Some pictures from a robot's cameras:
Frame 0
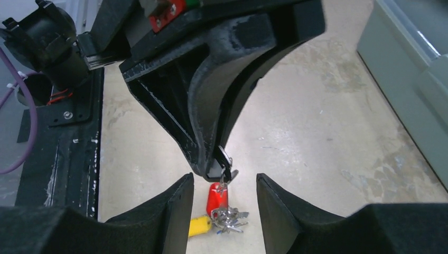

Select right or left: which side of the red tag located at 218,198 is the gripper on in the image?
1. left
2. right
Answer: 2
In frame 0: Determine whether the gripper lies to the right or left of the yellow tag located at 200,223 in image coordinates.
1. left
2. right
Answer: 2
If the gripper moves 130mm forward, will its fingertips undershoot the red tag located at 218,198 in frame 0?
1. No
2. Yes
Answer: 1
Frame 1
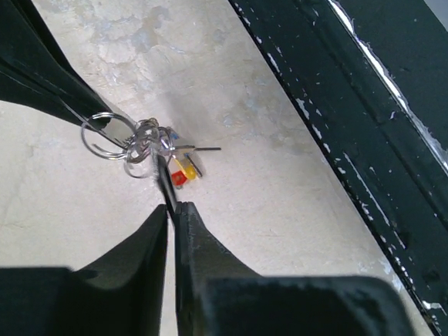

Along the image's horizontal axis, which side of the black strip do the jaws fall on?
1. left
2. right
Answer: 1
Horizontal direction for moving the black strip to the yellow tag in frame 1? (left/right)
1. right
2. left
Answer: 2
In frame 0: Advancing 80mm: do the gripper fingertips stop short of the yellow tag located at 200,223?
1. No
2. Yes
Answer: 1
